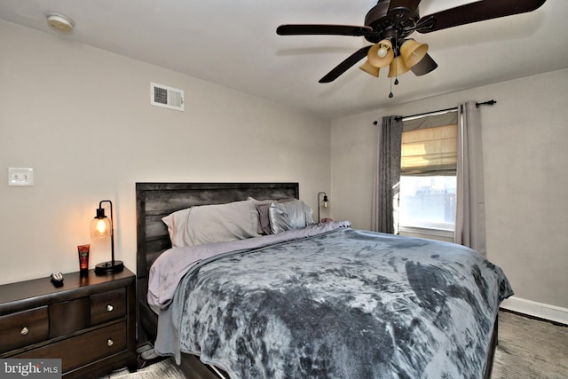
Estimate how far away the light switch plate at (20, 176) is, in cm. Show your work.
Edges: (7, 176), (33, 176)
Actual size ≈ 17.1 cm
Size in the image = 33 - 7 = 26 px
Focal length ≈ 260 px
Depth = focal length * actual size / size in the image = 260 * 17.1 / 26 = 171.0 cm
